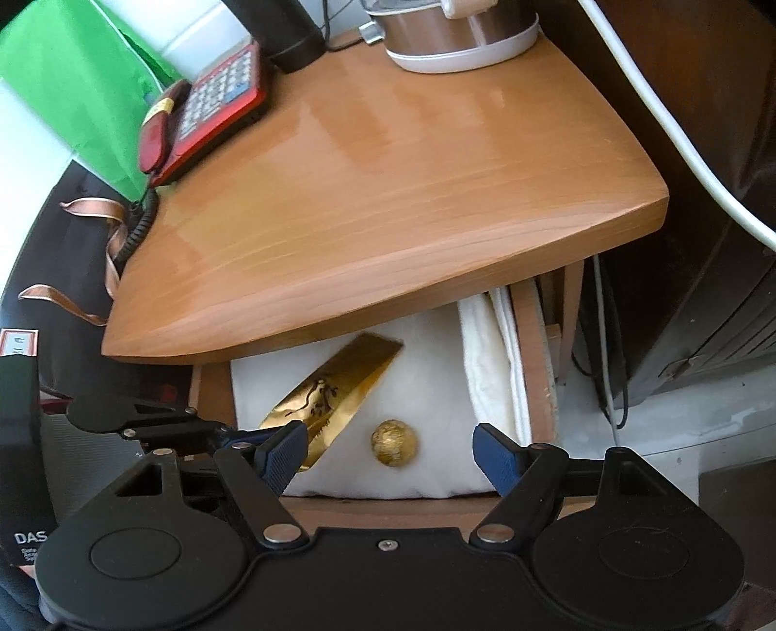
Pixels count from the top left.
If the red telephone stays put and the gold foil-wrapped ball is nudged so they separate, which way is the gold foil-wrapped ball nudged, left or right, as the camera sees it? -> right
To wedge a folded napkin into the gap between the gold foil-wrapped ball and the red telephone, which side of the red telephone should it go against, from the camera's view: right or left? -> right
